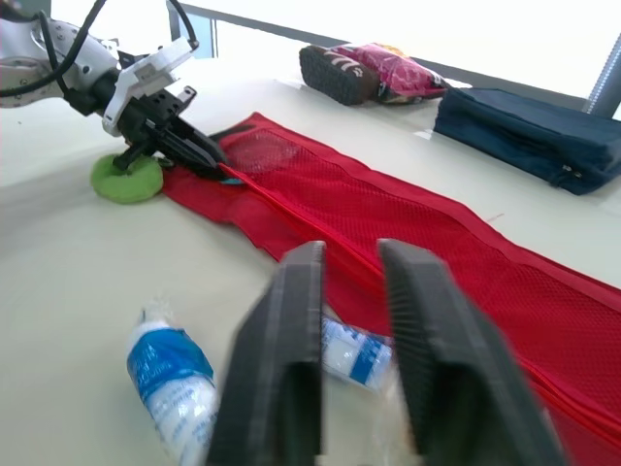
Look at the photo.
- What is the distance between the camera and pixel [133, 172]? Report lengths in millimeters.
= 369
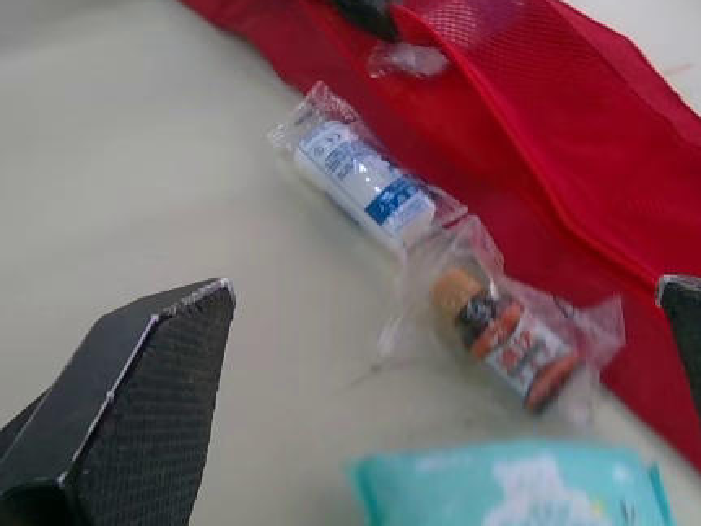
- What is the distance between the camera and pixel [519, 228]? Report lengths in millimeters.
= 280
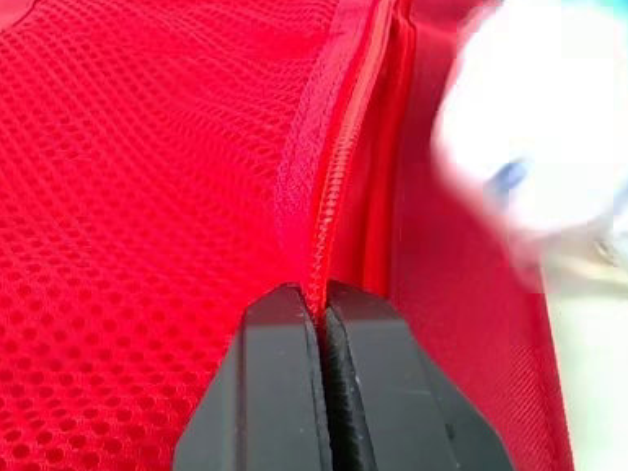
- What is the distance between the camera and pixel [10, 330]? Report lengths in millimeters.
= 108
